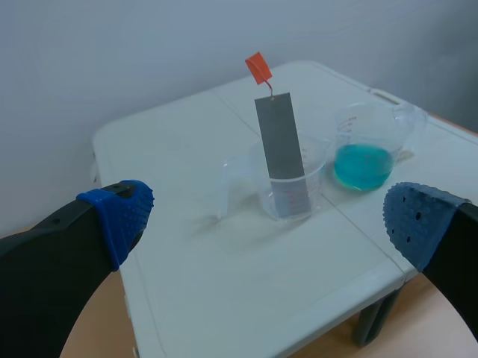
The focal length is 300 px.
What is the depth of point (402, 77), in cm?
115.2
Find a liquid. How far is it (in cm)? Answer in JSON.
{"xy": [362, 165], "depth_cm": 38.4}
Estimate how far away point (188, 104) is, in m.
0.622
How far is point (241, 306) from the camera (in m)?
0.299
